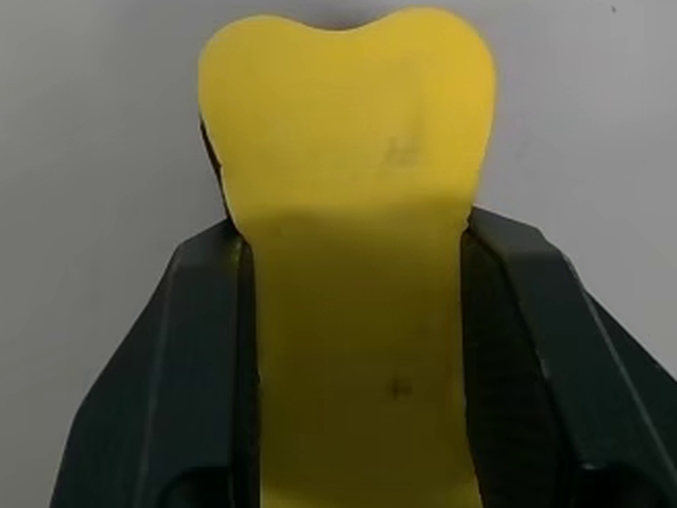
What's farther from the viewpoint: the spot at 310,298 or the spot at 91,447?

spot at 310,298

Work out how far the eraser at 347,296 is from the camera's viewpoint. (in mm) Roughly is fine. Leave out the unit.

88

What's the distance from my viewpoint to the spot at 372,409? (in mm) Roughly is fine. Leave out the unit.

89

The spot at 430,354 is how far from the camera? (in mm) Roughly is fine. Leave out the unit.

90

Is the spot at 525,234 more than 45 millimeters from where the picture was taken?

yes

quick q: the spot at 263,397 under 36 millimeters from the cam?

no

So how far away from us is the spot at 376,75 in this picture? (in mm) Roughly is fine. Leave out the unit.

89

